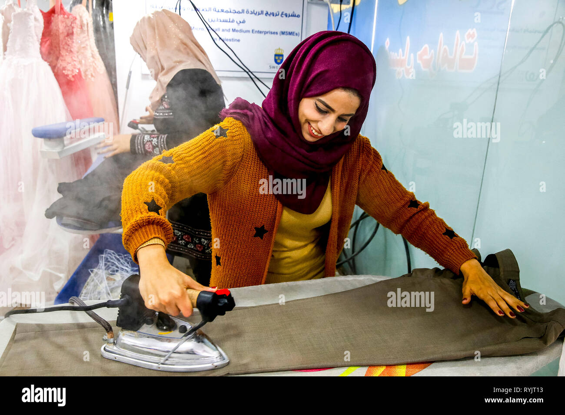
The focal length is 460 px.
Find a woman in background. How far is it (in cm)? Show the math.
Pixel: (174, 127)
Opposite edges: (167, 249), (181, 17)
Apparent span = sqrt((181 - 167)^2 + (249 - 17)^2) = 232 px
Physical span ≈ 85.0 cm
Distance from the camera = focal length * physical span / apparent span = 460 * 85.0 / 232 = 168.5 cm
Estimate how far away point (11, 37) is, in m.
1.479
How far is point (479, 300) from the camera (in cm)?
152.8
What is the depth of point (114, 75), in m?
1.638
